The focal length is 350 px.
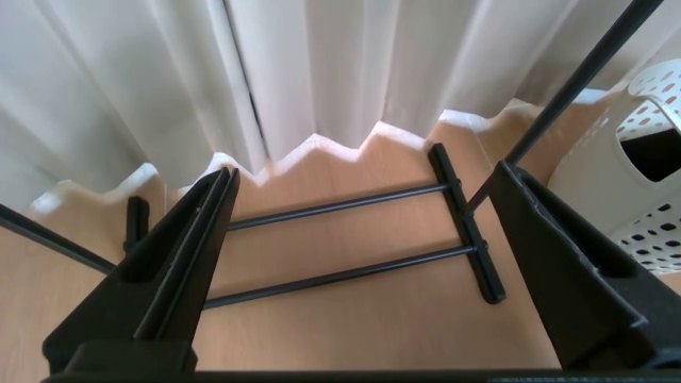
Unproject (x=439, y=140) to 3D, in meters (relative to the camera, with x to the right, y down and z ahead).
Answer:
(0.280, -0.138, 0.952)

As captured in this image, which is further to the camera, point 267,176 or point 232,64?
point 267,176

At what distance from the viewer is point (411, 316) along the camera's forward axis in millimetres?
731

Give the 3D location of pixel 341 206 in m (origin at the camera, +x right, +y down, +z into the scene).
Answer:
(0.008, 0.038, 0.841)

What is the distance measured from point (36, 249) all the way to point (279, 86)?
68.2 centimetres

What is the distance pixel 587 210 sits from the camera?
697 mm

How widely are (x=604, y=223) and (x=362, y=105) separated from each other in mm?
543

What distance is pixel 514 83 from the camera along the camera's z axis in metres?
0.854

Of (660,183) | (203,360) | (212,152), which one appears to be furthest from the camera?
(212,152)

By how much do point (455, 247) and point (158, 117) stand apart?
2.246 ft

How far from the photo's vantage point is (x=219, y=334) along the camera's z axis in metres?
0.706

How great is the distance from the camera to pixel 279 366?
68.6cm

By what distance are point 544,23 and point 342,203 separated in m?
0.571

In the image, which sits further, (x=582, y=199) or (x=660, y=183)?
(x=582, y=199)

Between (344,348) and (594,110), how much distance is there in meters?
0.993

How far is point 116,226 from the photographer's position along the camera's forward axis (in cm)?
81.5

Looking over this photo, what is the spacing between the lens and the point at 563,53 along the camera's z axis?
82.7 centimetres

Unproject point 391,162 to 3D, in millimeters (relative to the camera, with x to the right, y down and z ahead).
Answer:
(141, -76, 921)

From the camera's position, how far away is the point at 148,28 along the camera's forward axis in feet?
1.792

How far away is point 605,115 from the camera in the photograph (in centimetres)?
63.0

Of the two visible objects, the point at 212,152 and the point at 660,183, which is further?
the point at 212,152

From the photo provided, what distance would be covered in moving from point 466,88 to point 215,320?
807 millimetres

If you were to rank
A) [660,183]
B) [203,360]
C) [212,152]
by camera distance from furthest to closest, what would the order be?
[212,152] > [203,360] > [660,183]
